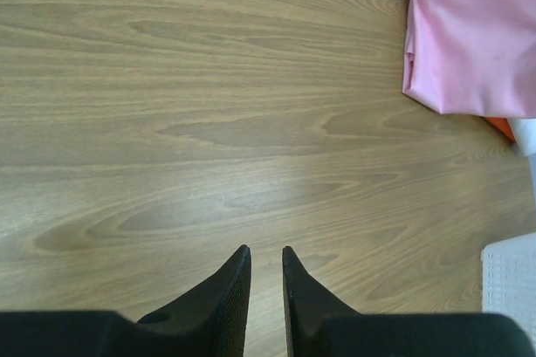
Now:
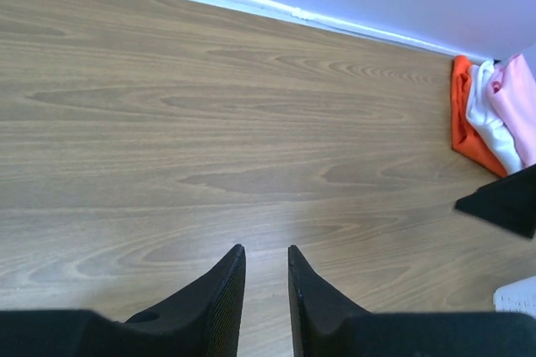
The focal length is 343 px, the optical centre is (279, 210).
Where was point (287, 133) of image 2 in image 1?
[284, 75]
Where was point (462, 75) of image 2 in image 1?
hidden
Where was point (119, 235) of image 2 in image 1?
[86, 200]
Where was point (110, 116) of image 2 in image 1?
[62, 44]
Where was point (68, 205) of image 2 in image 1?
[15, 163]
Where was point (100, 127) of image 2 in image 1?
[50, 59]
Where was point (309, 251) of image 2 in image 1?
[307, 213]
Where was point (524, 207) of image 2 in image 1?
moved
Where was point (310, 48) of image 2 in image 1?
out of view
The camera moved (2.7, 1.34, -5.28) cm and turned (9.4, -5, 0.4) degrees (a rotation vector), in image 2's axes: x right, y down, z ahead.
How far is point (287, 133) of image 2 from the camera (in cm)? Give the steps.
In image 1: (284, 75)
Lens distortion: small
Without the rotation = (284, 75) rotated by (-9.4, 5, -0.4) degrees = (312, 136)
Shift in x = 312 - 287 = 25 px
Pixels from centre = 312 - 279 = 33 px
Depth = (focal length · move right - pixels from centre · move ahead) / shift = (343 · 2.7 - 33 · (-5.28)) / 25 = (926.1 - (-174.24)) / 25 = 1100.34 / 25 = 44.0 cm
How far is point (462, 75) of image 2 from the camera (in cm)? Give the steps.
In image 1: hidden, so can't triangulate
Depth ≈ 65.1 cm
